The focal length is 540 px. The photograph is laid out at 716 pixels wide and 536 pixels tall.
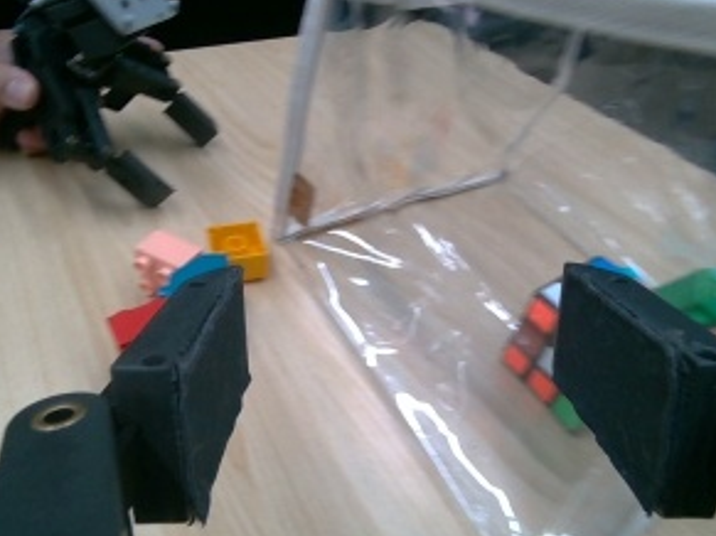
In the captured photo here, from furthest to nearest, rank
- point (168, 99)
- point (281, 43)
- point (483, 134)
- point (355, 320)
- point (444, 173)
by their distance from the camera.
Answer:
point (281, 43), point (483, 134), point (444, 173), point (168, 99), point (355, 320)

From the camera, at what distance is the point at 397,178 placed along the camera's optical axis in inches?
16.56

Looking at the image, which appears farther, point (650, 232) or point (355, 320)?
point (650, 232)

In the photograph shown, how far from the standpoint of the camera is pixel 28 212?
348 millimetres

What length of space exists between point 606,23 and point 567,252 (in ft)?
0.935

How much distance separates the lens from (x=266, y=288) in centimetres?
32.1

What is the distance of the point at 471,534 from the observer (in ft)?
0.747

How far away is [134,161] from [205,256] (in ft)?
0.328

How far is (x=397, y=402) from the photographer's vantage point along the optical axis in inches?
10.70

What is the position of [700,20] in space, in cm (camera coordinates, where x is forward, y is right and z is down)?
(10.2, 6.6, -4.8)

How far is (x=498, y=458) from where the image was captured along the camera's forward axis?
0.255 m

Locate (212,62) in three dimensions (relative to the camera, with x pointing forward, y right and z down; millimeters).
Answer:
(550, -150, -213)

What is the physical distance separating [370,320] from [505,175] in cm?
20.4

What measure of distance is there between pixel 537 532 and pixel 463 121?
0.347 meters

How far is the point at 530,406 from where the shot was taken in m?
0.278

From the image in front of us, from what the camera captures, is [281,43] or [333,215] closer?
[333,215]

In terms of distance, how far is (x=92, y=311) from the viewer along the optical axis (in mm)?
294
